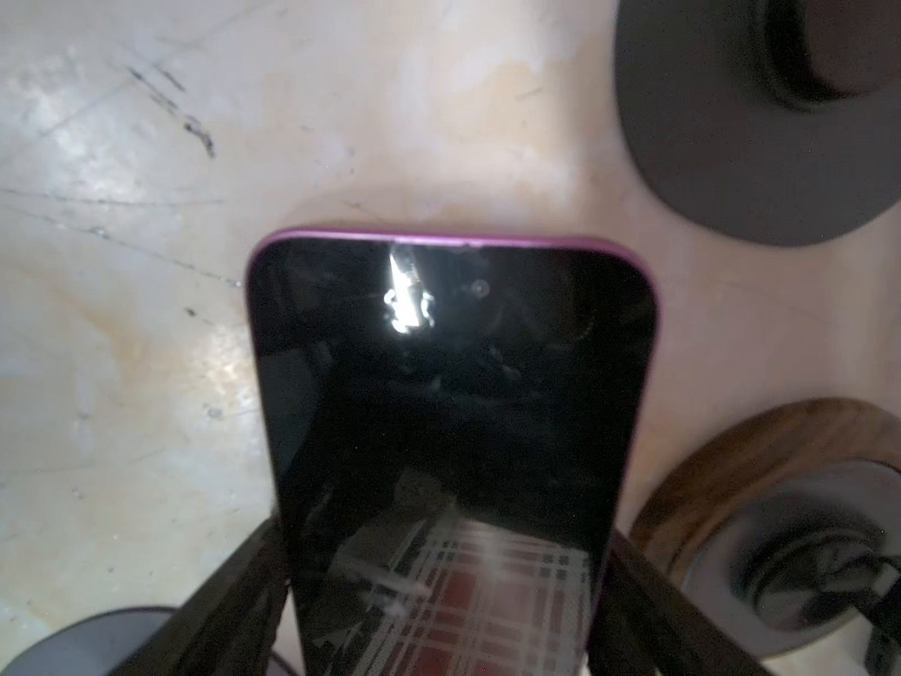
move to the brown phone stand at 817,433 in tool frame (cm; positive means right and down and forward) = +9.9, -2.3, +1.2
